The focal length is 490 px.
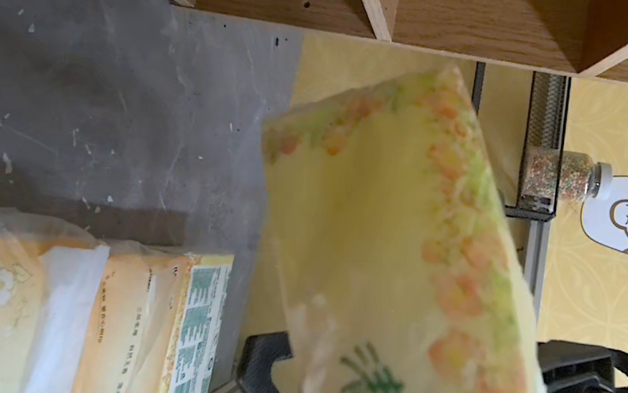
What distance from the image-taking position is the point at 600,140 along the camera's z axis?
70.8cm

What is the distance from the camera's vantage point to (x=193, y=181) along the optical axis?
1.595 feet

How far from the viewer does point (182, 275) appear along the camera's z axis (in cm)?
38.1

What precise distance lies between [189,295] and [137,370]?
6.6cm

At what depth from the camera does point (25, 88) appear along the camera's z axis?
28.5 centimetres

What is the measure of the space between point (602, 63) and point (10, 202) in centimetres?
35.3

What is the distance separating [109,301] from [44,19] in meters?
0.149

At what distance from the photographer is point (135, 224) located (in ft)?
1.336

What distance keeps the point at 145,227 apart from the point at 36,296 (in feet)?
0.604

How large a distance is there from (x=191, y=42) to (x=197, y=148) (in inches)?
3.64

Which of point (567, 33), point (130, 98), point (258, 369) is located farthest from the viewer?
point (130, 98)

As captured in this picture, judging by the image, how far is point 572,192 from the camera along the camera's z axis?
592 mm

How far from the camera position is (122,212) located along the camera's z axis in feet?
1.277

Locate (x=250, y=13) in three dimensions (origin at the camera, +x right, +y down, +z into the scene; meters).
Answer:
(-0.045, -0.131, 0.379)

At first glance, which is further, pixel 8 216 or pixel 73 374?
pixel 73 374

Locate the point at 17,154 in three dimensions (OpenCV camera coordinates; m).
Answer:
(-0.153, -0.022, 0.290)

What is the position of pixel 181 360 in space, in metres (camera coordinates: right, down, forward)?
(-0.095, 0.114, 0.396)

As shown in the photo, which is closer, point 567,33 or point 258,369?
point 258,369

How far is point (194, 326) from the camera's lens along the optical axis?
1.350ft

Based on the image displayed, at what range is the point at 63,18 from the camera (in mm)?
299

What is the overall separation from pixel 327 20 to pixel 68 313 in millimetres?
240

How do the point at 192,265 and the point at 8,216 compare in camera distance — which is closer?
the point at 8,216

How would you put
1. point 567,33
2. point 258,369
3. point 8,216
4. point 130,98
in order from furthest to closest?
point 130,98 > point 567,33 > point 8,216 > point 258,369
